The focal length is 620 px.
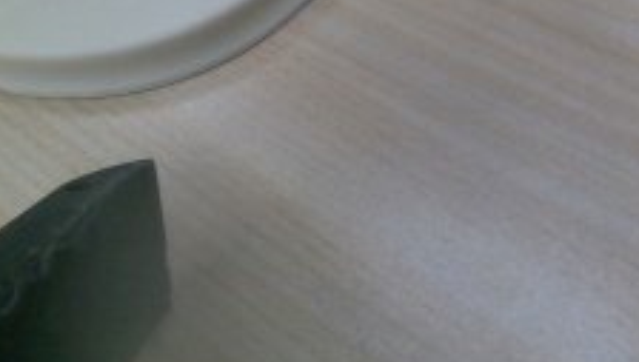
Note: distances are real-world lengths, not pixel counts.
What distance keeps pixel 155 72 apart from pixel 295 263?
0.148ft

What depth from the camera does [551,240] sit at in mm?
99

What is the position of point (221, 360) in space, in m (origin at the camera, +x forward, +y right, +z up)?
(0.098, -0.014, -0.027)

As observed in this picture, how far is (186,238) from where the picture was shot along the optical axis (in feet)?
0.353

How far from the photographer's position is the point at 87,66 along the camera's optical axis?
11.7cm

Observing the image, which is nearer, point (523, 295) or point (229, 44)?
point (523, 295)

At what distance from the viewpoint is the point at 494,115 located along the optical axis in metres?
0.110

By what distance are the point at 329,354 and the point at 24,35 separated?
0.078 meters

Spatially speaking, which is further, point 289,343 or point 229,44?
point 229,44

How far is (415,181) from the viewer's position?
0.107m

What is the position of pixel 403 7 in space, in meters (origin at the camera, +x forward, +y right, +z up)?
(0.121, 0.017, 0.035)

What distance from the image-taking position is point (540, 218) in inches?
3.98

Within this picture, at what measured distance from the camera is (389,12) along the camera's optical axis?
121mm

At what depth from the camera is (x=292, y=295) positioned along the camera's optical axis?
101 millimetres

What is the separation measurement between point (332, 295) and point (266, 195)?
21mm

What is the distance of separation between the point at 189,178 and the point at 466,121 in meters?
0.050

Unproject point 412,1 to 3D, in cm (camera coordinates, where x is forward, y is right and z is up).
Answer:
(12.1, 1.9, 3.6)

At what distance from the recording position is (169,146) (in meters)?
0.115

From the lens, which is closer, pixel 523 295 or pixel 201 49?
pixel 523 295

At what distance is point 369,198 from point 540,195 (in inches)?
1.16

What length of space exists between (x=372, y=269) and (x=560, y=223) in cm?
3.2
